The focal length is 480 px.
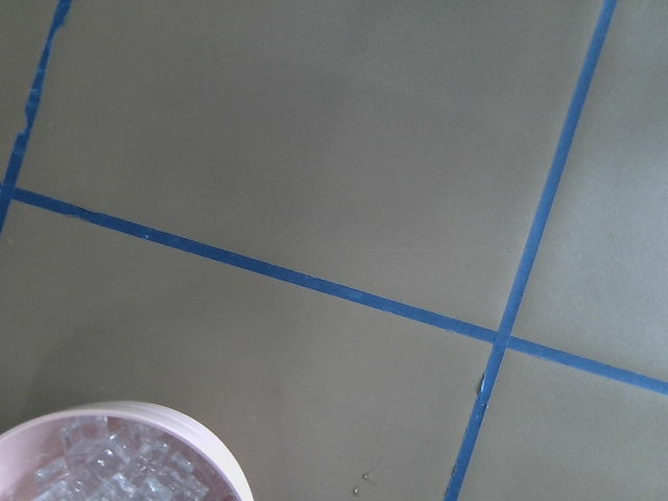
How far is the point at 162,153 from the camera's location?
1.223 ft

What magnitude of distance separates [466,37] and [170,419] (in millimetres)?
346

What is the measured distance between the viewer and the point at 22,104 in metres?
0.370

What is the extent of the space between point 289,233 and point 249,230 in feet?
0.101

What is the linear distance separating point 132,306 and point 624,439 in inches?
15.97

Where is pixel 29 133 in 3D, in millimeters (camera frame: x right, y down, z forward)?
(-235, -89, 370)

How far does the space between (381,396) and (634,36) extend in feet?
1.136

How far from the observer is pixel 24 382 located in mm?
375

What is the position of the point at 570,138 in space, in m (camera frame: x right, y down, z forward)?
(0.184, -0.087, 0.378)

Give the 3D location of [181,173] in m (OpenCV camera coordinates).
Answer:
(-0.119, -0.058, 0.373)

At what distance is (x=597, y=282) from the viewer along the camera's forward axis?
382mm

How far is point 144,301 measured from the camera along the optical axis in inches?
14.79

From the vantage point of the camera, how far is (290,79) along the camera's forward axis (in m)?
0.373

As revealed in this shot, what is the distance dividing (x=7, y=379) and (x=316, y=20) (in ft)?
1.208

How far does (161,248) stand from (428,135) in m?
0.226

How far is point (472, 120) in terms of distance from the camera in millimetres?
376

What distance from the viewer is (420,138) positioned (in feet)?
1.234

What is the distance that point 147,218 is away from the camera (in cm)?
37.4
